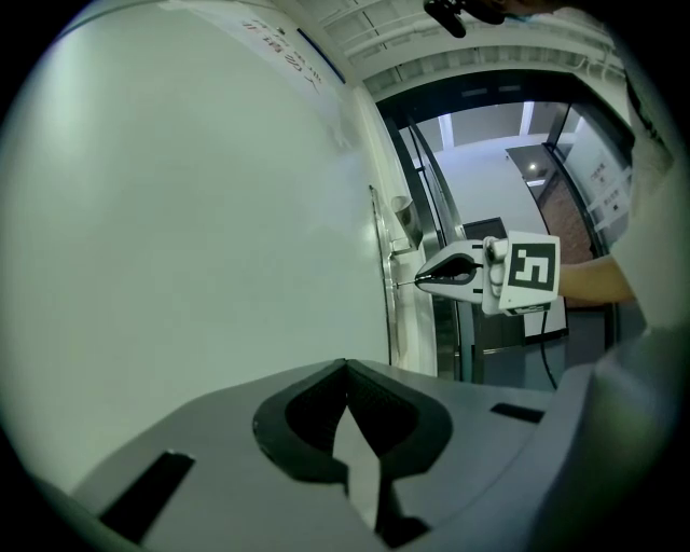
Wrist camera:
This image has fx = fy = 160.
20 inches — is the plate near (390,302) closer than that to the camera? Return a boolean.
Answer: True
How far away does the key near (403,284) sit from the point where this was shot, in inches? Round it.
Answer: 11
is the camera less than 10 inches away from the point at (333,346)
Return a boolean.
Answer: True
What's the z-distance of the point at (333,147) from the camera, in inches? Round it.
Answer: 8
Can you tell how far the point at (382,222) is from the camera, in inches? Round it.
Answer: 11
